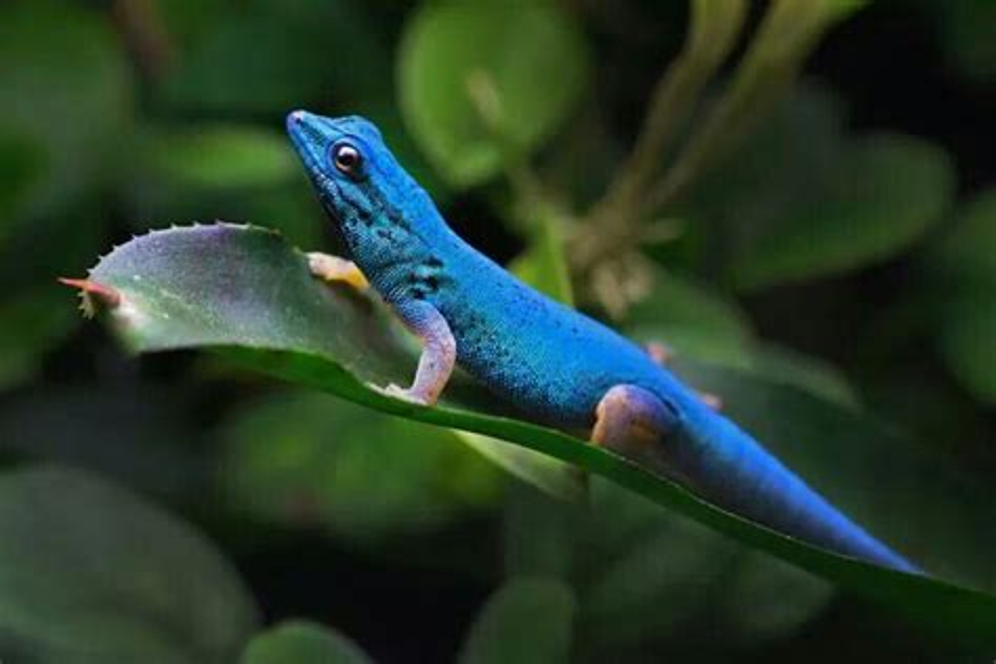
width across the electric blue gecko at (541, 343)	9 mm
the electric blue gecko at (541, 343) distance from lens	205 mm
